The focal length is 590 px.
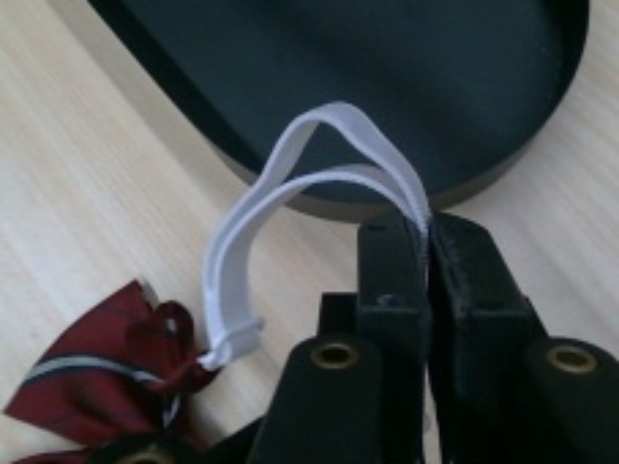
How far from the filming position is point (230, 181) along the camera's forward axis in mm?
225

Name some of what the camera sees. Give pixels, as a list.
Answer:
- bow tie (88, 380)

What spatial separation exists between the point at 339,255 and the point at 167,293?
0.207ft

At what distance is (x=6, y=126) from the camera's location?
0.787 ft

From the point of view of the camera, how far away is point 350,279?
21.2 cm

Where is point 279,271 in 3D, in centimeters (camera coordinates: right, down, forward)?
(-1.0, 1.4, 21.5)

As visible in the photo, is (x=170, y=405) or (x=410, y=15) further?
(x=410, y=15)

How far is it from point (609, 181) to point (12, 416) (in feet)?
0.738

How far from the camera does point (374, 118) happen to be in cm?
22.4

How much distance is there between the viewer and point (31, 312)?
0.221m

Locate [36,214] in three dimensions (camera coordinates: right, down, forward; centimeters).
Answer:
(-10.1, -0.7, 23.0)

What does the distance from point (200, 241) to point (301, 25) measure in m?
0.095

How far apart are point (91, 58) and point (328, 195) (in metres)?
0.117

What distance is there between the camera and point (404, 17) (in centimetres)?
23.3

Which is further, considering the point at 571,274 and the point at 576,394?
the point at 571,274

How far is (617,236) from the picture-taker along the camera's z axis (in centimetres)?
20.5

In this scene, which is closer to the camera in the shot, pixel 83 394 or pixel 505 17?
pixel 83 394

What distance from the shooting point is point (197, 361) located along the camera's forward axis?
0.661 ft
